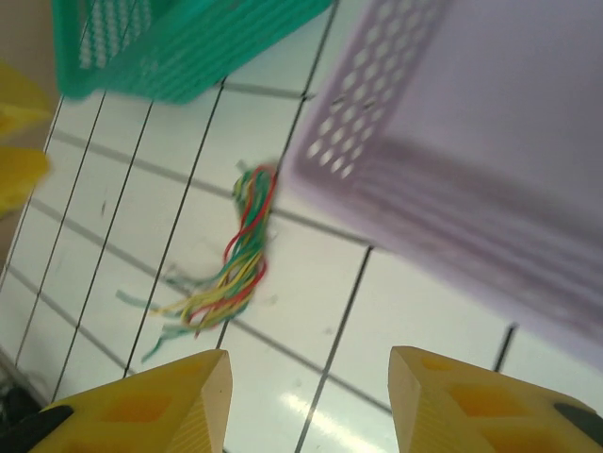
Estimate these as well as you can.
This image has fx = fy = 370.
Turning the picture 90 degrees anticlockwise into portrait, which half would hold the teal basket at (164, 51), the top or bottom? Answer: bottom
When the teal basket at (164, 51) is dragged toward the photo's centre, which side of it trails, left or right? Answer: left
